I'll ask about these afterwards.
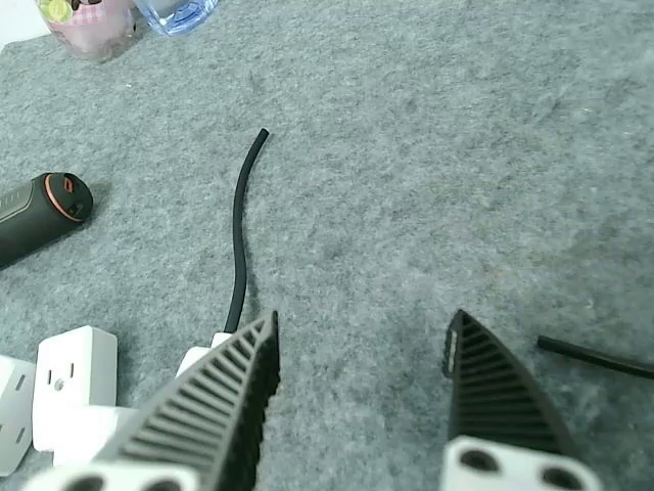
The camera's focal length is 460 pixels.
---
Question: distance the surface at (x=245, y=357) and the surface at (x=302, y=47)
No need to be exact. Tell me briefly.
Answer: approx 26 cm

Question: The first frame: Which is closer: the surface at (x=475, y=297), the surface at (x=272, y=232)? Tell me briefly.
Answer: The surface at (x=475, y=297) is nearer.

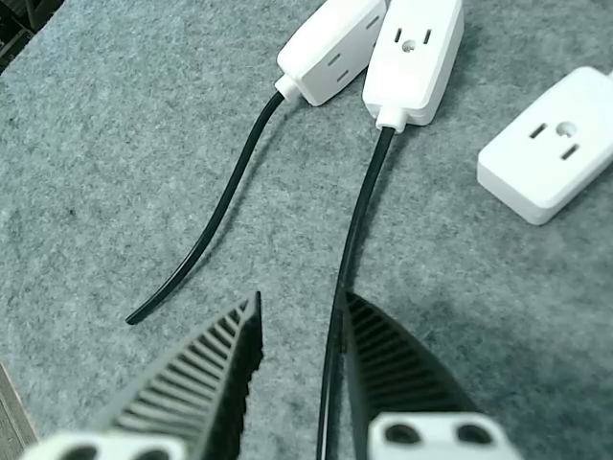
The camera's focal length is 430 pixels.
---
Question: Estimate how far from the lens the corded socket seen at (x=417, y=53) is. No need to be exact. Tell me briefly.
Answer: Somewhere near 17 cm.

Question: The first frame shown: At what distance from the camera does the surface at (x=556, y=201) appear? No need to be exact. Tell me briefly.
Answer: 19 cm.

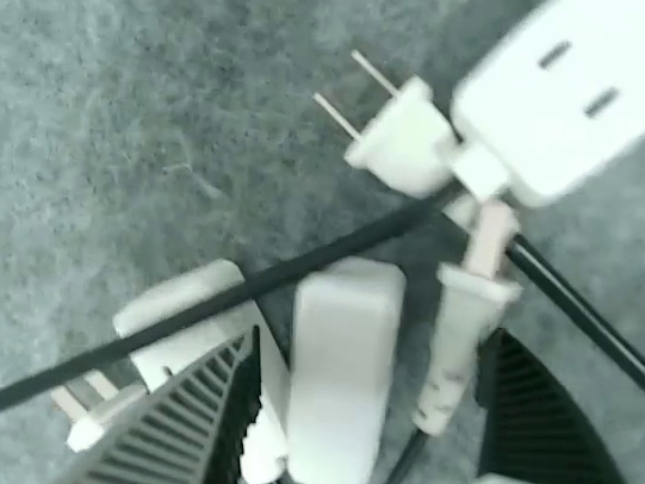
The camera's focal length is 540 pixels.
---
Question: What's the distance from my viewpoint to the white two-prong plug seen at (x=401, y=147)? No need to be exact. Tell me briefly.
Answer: Roughly 12 cm from the viewpoint.

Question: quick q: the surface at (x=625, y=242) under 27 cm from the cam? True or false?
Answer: True

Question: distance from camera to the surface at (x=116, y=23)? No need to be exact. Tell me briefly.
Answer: Roughly 15 cm from the viewpoint.

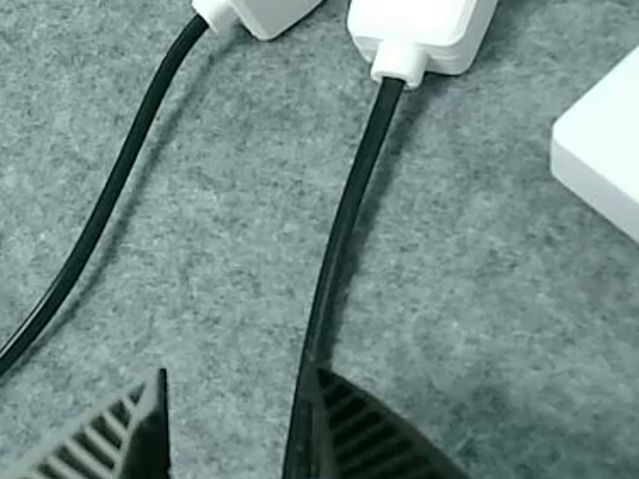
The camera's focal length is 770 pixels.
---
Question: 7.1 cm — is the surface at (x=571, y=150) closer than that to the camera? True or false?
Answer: False

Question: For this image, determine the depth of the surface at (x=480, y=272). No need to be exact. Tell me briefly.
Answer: Approximately 17 cm.

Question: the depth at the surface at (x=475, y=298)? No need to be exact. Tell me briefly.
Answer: Close to 17 cm.

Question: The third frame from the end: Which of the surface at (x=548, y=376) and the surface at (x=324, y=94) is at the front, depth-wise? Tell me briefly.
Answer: The surface at (x=548, y=376) is closer.

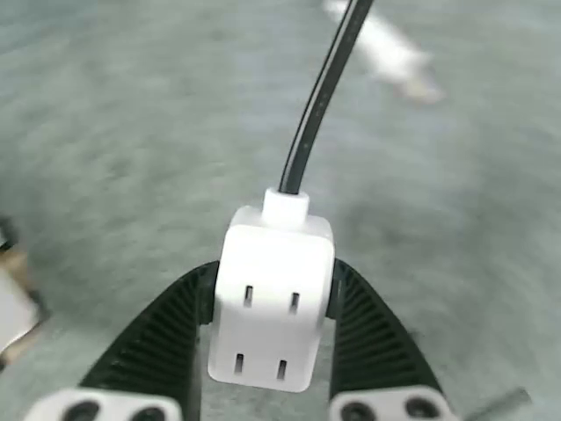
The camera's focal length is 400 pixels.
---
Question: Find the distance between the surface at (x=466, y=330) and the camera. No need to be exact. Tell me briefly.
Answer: Roughly 25 cm.

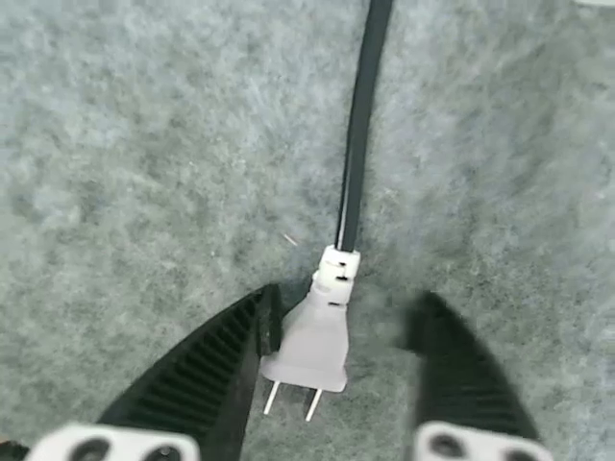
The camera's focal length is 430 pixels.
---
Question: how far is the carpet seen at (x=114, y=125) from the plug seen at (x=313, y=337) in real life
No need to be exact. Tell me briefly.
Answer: Somewhere around 7 cm.

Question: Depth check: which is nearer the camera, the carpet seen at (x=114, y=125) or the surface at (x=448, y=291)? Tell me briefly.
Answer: The closer one is the carpet seen at (x=114, y=125).

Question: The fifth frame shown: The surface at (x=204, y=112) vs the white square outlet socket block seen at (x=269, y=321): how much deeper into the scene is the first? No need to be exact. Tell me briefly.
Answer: 8 cm farther.

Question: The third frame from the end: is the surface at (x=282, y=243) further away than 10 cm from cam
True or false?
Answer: True

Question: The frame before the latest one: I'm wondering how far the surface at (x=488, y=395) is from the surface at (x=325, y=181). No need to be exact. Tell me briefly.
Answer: Just about 20 cm.

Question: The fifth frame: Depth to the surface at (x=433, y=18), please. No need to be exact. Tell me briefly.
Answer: 18 cm or so.

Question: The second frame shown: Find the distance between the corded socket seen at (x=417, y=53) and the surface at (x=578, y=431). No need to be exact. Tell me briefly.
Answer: Around 14 cm, point to point.

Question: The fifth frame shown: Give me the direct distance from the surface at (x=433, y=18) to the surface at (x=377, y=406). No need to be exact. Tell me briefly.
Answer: Looks like 17 cm.

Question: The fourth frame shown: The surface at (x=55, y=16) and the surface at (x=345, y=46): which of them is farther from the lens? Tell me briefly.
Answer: The surface at (x=55, y=16), by depth.

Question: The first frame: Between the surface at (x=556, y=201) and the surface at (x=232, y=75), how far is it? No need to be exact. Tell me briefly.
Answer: About 23 cm, straight-line.

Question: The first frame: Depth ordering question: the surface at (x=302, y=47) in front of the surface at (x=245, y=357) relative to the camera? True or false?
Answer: False

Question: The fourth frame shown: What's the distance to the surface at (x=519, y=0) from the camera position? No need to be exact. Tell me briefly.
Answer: Somewhere near 19 cm.

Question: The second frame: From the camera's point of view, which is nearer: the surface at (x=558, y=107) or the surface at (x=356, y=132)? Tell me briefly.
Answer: The closer one is the surface at (x=558, y=107).

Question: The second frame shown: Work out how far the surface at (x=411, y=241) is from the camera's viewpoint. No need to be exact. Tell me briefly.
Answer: 17 cm from the camera.

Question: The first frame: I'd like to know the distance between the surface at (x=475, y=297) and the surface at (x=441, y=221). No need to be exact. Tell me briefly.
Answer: About 4 cm apart.

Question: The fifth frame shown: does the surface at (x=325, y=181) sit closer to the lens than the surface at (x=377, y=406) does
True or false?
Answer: False

